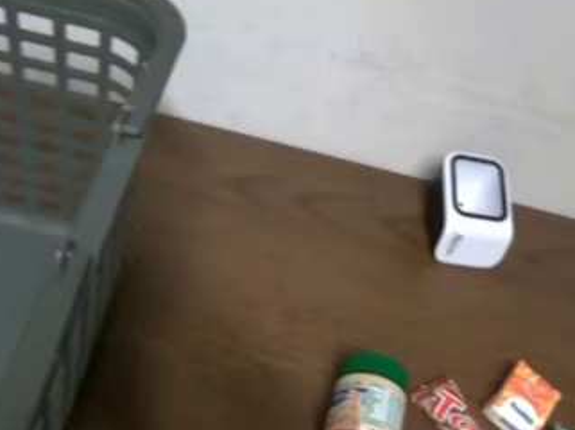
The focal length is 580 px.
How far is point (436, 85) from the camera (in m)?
0.71
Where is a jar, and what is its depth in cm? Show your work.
Location: (368, 404)
Endpoints: (332, 403), (403, 413)
Size in pixels = sqrt((403 - 332)**2 + (413 - 403)**2) = 72 px
Physical size ~ 6.1 cm
Depth = focal length * physical size / size in pixels = 580 * 6.1 / 72 = 49.1 cm
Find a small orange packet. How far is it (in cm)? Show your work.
Location: (520, 407)
Endpoints: (502, 388), (546, 422)
Size in pixels = sqrt((546 - 502)**2 + (422 - 388)**2) = 56 px
Physical size ~ 5.3 cm
Depth = focal length * physical size / size in pixels = 580 * 5.3 / 56 = 54.9 cm
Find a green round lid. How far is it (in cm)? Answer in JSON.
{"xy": [377, 362], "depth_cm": 52.4}
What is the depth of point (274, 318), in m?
0.61
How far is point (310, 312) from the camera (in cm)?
62.3
